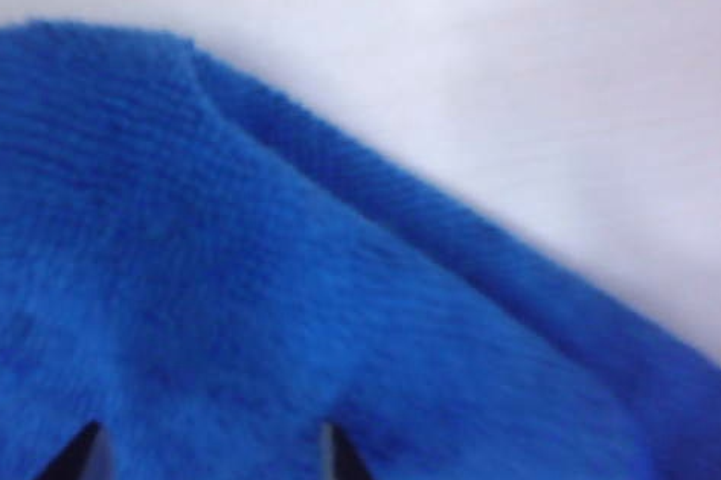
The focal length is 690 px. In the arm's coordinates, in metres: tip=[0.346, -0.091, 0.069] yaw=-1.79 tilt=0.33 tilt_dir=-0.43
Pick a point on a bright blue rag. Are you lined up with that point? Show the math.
Bright blue rag: at (57, 226)
Going straight down, the gripper lands at: (217, 360)
Offset right in the picture ≈ -0.026 m
Offset up in the picture ≈ 0.023 m
Picture right, in the arm's axes = (cos(yaw), sin(yaw)) = (cos(-1.79), sin(-1.79)) = (-0.217, -0.976)
Picture up, in the arm's axes = (-sin(yaw), cos(yaw)) = (0.976, -0.217)
Move = offset right × picture right + offset up × picture up = -0.026 × (-0.217, -0.976) + 0.023 × (0.976, -0.217) = (0.028, 0.020) m
Target = tip + move = (0.346, -0.091) + (0.028, 0.020) = (0.374, -0.071) m
Distance to move = √(0.028² + 0.020²) = 0.034 m
Lined up (within 0.02 m)? 0.034 ≥ 0.02, so no
